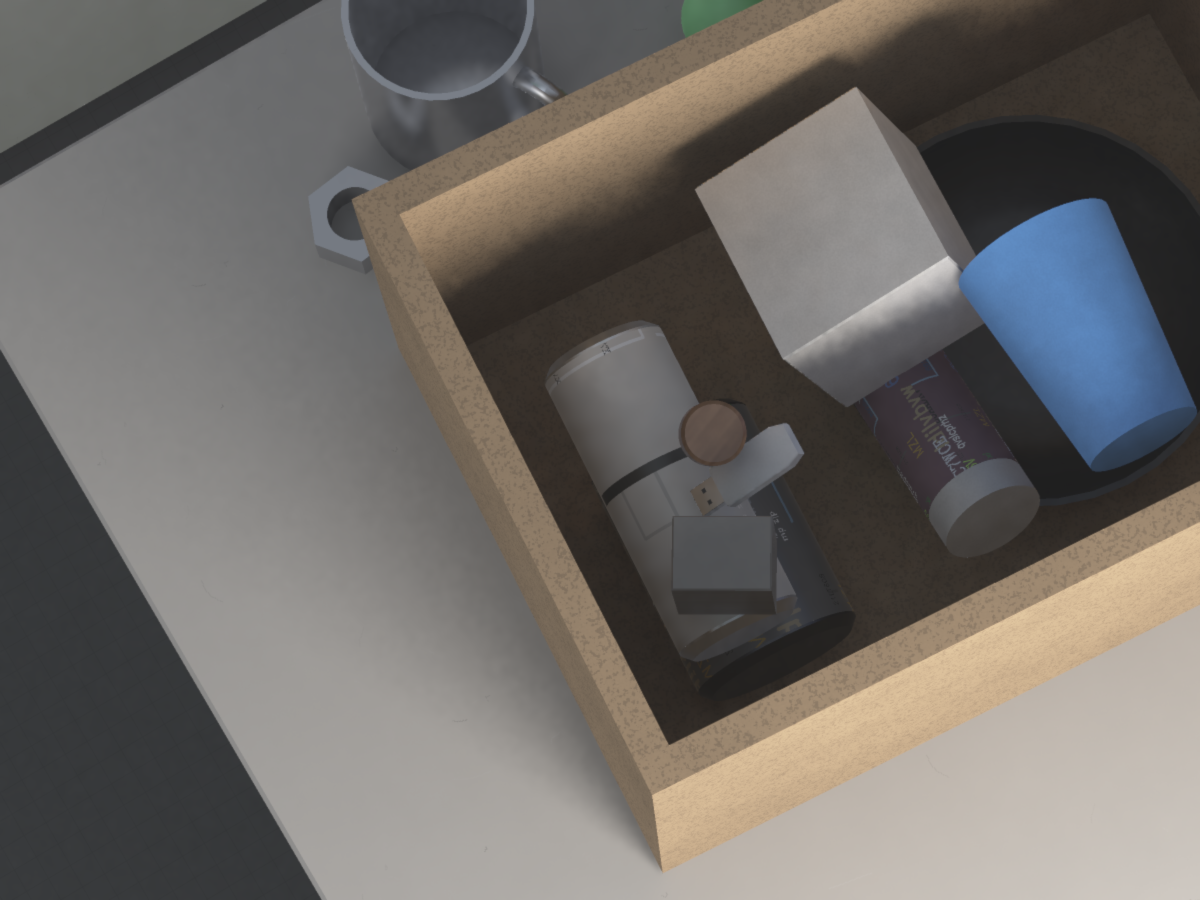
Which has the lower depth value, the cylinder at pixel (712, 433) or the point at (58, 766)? cylinder at pixel (712, 433)
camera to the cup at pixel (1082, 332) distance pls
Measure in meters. 1.55
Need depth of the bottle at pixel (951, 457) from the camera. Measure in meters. 1.62
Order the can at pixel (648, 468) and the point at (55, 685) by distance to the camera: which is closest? can at pixel (648, 468)
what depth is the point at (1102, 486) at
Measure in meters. 1.69
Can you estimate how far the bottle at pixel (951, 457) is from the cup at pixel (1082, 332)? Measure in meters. 0.10
